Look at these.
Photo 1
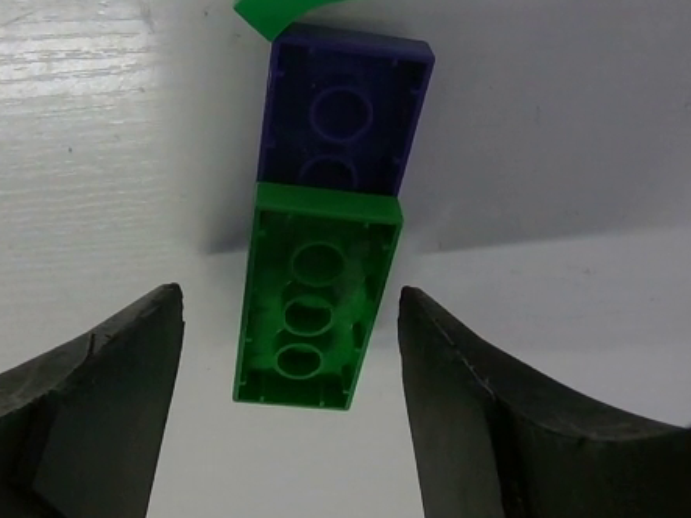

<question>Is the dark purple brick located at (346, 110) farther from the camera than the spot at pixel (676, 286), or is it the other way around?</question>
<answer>the spot at pixel (676, 286)</answer>
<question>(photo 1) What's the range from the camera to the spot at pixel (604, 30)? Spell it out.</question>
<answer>thirteen centimetres</answer>
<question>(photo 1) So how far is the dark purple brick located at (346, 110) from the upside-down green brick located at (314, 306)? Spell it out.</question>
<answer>five centimetres</answer>
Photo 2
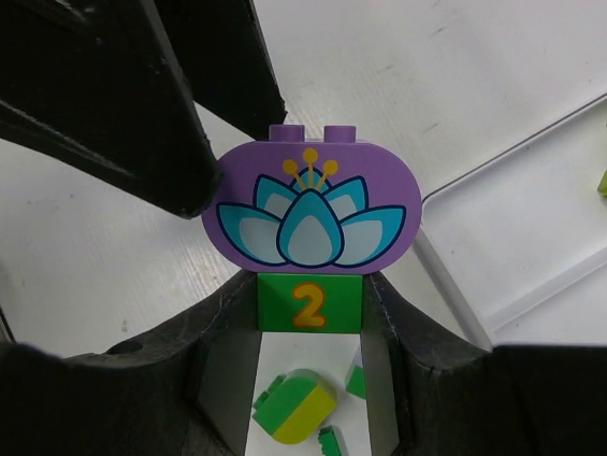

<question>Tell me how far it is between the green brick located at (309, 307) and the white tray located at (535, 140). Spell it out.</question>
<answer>twenty-nine centimetres</answer>
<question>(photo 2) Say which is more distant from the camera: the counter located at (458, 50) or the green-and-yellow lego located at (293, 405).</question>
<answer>the counter</answer>
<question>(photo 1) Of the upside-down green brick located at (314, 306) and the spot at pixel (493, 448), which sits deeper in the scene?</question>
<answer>the upside-down green brick located at (314, 306)</answer>
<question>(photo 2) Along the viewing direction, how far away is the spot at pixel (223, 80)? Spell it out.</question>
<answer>fourteen centimetres</answer>
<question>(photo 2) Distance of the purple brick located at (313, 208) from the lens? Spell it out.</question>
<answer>twelve centimetres</answer>
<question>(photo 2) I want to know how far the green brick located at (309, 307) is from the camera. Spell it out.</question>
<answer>thirteen centimetres</answer>
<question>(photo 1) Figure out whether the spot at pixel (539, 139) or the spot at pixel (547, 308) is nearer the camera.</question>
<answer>the spot at pixel (539, 139)</answer>
